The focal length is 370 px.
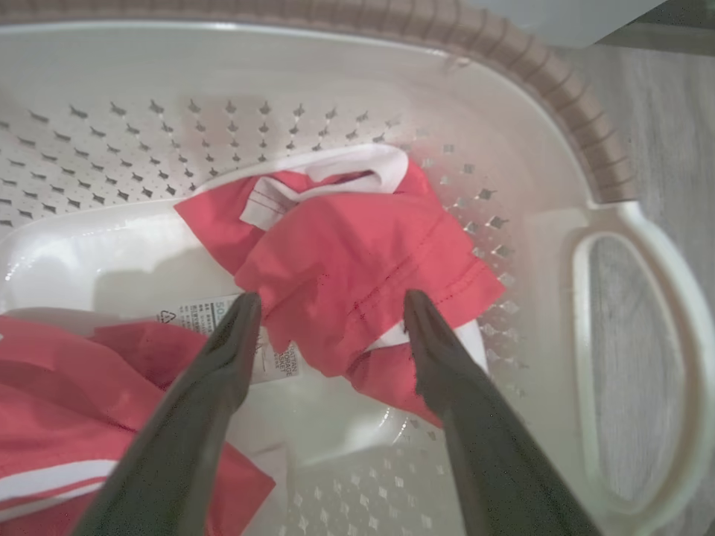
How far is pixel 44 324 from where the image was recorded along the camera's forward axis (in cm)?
18.7

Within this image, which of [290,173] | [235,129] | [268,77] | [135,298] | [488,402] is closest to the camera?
[488,402]

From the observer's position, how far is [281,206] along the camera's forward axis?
7.04 inches

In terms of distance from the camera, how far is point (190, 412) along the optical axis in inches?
2.79

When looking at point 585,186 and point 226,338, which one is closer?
point 226,338

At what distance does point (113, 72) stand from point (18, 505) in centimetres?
17.5

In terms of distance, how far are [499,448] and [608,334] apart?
1.143ft

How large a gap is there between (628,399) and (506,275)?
0.303m

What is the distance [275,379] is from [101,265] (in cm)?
13.2

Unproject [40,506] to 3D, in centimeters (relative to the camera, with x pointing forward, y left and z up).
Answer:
(14.4, 13.2, -10.0)

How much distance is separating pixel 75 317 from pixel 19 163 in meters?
0.107

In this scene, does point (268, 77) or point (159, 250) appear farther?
point (159, 250)

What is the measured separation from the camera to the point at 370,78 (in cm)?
12.0

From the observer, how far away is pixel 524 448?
65 mm

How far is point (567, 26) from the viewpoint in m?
0.222

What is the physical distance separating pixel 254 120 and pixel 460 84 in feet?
0.255

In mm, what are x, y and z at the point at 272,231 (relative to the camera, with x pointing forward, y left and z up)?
(155, 37, 15)

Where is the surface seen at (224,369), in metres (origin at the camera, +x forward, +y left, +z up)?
(0.082, 0.030, -0.023)

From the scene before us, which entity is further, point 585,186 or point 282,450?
point 282,450

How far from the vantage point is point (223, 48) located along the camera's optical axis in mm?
103

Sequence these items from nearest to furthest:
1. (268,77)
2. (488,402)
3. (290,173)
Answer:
(488,402) → (268,77) → (290,173)

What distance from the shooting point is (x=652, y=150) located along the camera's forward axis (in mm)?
360

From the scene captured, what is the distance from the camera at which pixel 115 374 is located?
17.9 cm
